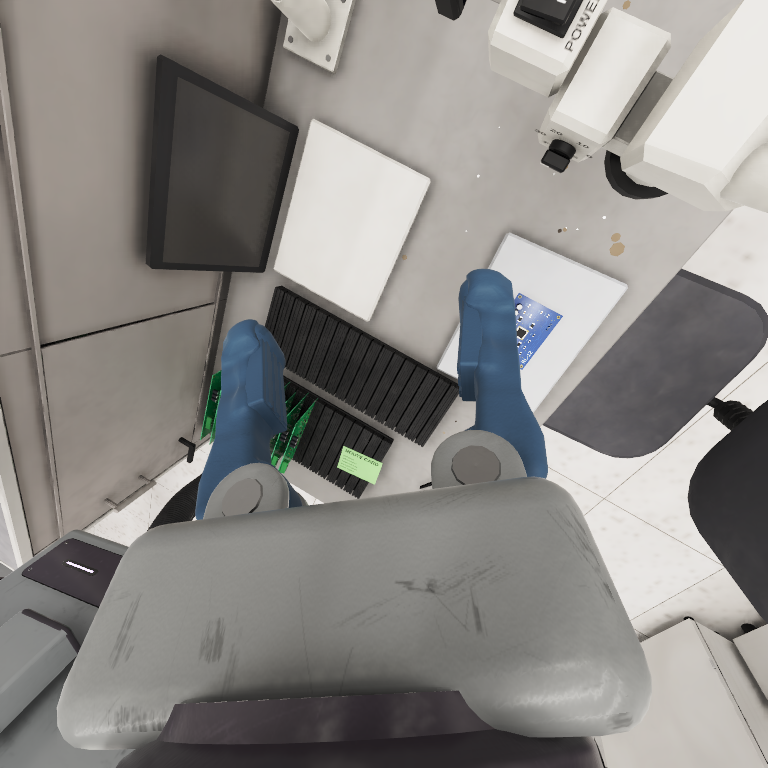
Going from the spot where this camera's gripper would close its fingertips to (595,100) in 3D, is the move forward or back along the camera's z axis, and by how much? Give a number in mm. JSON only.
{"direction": "forward", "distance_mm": 156}

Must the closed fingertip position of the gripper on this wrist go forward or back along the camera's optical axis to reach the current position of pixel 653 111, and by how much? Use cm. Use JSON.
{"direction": "forward", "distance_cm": 14.6}

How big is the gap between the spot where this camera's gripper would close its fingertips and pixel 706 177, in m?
0.28

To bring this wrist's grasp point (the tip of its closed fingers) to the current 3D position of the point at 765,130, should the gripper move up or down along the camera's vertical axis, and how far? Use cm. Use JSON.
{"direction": "up", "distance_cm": 14.2}

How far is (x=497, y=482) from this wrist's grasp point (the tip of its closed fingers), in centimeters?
8.4

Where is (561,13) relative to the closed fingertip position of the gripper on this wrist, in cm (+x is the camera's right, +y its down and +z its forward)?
(13.2, -23.8, 11.4)

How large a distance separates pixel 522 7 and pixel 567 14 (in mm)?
33

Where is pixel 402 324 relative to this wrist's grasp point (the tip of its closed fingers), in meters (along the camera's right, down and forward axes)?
(0.042, -0.092, 0.522)

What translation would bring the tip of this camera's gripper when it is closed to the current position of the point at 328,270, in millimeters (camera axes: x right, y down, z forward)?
(-98, -191, 505)

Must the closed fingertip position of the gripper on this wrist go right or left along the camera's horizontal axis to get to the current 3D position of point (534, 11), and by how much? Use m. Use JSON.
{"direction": "right", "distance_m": 0.115}

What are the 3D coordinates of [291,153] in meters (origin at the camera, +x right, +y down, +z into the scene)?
(-0.159, -0.397, 0.574)

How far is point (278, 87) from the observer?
543mm

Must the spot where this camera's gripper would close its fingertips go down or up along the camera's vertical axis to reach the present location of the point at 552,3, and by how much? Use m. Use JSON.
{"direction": "up", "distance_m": 0.245}

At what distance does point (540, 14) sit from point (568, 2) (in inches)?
0.69

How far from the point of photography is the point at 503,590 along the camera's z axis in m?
0.04

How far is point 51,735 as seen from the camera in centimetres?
26.5

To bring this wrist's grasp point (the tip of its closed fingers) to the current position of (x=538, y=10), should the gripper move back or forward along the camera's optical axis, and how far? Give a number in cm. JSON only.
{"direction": "forward", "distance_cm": 11.8}

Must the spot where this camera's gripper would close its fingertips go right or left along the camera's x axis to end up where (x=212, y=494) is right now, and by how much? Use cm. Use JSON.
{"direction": "left", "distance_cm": 3.2}

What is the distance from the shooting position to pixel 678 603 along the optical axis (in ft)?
5.14
